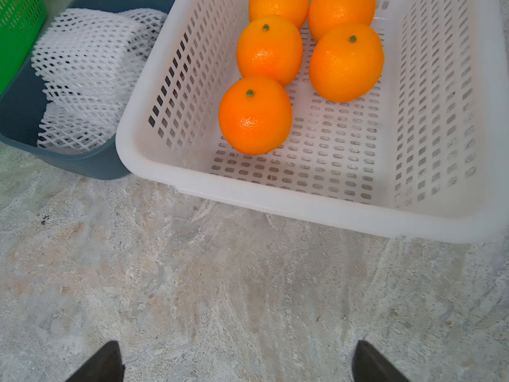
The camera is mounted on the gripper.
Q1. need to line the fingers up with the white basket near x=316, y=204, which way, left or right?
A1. Right.

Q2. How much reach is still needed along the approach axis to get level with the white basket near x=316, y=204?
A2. 88 millimetres.

